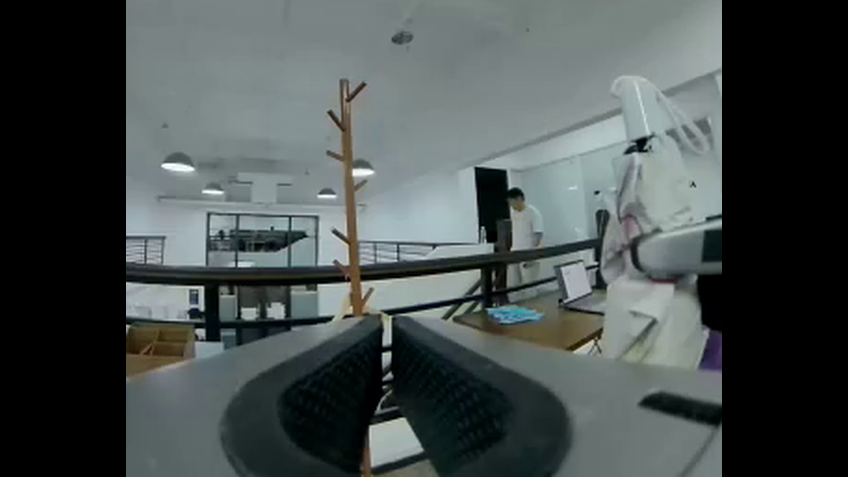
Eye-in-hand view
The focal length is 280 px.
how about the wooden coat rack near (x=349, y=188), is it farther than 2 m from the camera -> No
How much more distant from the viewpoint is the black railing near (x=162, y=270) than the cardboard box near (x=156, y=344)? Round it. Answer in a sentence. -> That's about 0.3 m.
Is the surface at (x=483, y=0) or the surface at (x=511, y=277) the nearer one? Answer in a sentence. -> It looks like the surface at (x=483, y=0) is nearer.
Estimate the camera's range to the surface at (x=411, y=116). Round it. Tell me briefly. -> Around 5.0 m.
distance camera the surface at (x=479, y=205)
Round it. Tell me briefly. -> 5.1 m, roughly.
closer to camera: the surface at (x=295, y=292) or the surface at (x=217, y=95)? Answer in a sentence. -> The surface at (x=217, y=95) is the nearer one.
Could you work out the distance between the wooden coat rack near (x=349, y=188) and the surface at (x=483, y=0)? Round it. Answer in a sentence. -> I'd say 3.1 m.
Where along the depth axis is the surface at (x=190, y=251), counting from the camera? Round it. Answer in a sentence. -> It's about 5.8 m away.
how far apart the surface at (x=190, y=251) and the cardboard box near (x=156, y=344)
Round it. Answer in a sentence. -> The distance is about 7.3 m.
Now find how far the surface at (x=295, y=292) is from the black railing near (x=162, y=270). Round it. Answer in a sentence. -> That's roughly 8.0 m.
